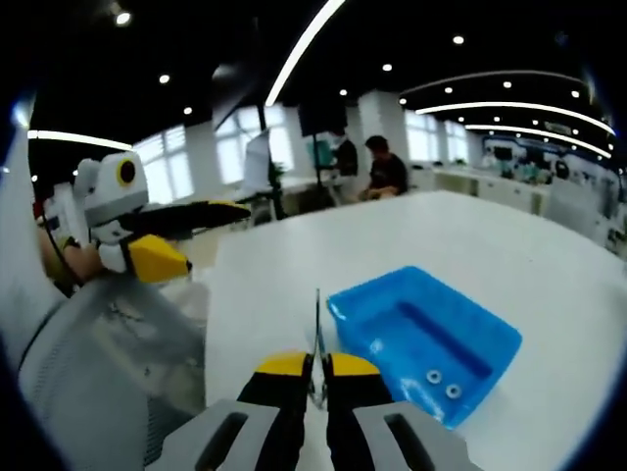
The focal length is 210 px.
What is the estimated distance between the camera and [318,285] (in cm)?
33.3

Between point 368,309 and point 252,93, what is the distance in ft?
2.513

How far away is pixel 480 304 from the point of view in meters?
0.216

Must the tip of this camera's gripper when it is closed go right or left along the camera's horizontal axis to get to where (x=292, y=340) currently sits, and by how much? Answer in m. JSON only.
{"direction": "left", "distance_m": 0.033}

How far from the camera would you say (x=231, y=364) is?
19.6 centimetres

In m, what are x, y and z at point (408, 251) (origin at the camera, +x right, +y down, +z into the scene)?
(0.187, 0.003, 0.396)

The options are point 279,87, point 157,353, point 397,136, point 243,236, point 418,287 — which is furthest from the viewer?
point 397,136

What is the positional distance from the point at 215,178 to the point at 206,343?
3.861 m

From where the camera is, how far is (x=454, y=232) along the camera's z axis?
1.490ft

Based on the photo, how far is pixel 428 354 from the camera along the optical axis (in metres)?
0.171

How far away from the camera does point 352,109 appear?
147.20 inches

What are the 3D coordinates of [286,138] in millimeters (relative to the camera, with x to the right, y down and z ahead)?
(-583, -2159, 3577)

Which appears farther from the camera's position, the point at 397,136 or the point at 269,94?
the point at 397,136

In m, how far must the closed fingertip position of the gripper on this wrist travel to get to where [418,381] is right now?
0.110

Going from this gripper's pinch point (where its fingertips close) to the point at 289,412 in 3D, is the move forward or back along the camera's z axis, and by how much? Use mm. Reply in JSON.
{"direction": "back", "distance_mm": 72}

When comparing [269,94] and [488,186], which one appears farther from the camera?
[269,94]

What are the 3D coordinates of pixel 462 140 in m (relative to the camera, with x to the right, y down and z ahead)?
(4.356, -3.261, 4.384)

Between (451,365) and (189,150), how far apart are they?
166.69 inches

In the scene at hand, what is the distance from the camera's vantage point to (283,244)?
1.714ft

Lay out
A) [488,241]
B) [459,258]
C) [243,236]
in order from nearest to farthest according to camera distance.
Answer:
[459,258] < [488,241] < [243,236]

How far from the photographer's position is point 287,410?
2.10 inches

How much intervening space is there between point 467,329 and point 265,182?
2.636 ft

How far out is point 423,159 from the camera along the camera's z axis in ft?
14.233

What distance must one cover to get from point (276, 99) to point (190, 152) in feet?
6.359

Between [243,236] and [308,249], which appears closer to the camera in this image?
[308,249]

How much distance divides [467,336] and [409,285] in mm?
101

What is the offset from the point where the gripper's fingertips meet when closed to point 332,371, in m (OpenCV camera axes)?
(0.003, -0.008, -0.045)
